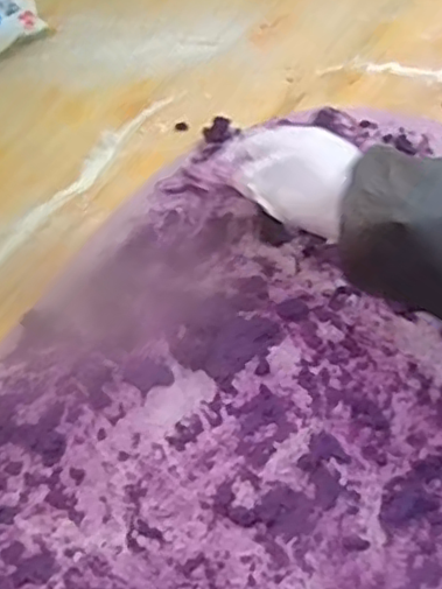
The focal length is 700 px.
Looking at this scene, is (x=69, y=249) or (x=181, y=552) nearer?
(x=181, y=552)

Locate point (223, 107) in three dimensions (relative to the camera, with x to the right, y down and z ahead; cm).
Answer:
(0.1, -17.1, 65.4)

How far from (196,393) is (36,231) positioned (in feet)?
0.65

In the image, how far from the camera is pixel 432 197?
1.384 feet

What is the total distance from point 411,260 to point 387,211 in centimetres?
3.4

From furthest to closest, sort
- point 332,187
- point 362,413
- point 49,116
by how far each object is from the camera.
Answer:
point 49,116
point 362,413
point 332,187

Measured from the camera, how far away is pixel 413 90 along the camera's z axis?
692mm

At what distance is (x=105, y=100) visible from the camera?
667mm

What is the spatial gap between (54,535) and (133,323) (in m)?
0.17

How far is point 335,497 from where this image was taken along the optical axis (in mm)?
505

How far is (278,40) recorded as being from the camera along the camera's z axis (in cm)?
71.6

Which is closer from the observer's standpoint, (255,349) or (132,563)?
(132,563)

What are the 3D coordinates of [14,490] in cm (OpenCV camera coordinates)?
(-14.8, 14.1, 48.4)

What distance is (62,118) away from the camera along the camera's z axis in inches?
25.81

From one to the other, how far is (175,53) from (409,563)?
0.50 m

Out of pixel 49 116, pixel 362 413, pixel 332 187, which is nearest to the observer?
pixel 332 187

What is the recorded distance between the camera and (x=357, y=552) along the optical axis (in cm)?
48.8

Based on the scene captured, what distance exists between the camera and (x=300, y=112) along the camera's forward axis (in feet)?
2.17

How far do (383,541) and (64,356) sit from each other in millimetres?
266

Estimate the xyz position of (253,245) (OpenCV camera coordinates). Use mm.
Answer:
(26, -40, 589)

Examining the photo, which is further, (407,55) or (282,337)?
(407,55)

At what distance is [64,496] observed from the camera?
487 mm

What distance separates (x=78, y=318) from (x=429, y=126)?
361 millimetres
